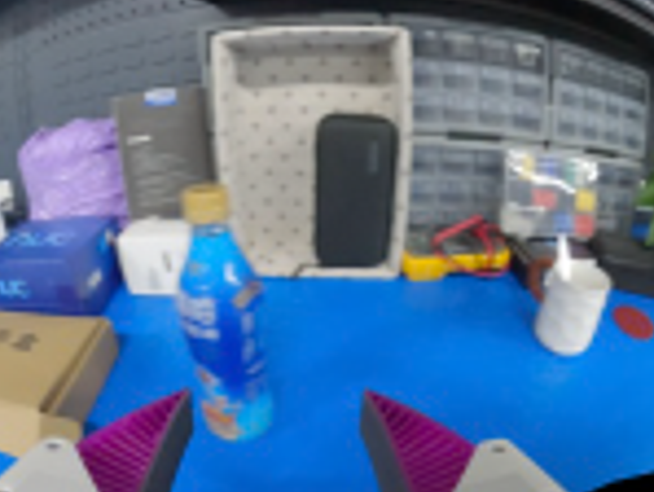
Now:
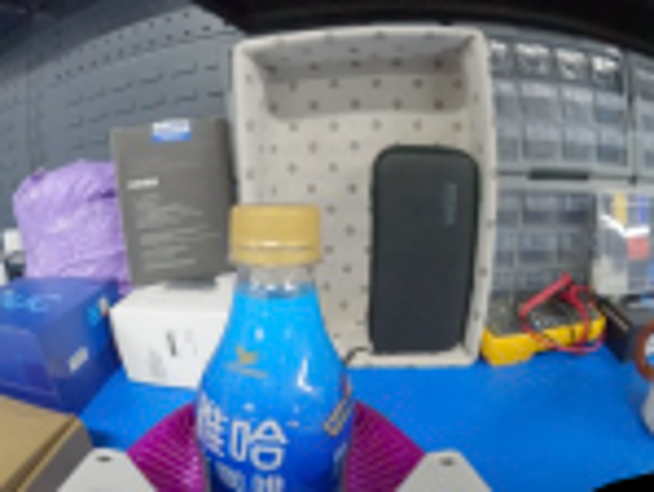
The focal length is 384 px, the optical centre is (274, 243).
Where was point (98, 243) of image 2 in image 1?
[98, 188]
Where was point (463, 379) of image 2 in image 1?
[386, 289]
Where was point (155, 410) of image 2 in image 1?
[157, 312]
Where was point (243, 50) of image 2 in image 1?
[219, 40]
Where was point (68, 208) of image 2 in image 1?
[72, 161]
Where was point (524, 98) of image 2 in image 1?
[447, 76]
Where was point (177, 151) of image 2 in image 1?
[166, 113]
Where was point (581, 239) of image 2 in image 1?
[494, 188]
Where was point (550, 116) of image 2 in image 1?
[470, 90]
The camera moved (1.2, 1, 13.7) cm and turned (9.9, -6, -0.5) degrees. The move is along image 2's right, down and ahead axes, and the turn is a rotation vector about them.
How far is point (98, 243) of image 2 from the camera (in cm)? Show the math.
Match in image 1: (98, 188)
Lens distortion: too large to triangulate
Estimated depth ~ 48.0 cm
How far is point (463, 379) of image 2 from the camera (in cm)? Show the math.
Match in image 1: (386, 289)
Lens distortion: too large to triangulate
Estimated depth ~ 34.9 cm
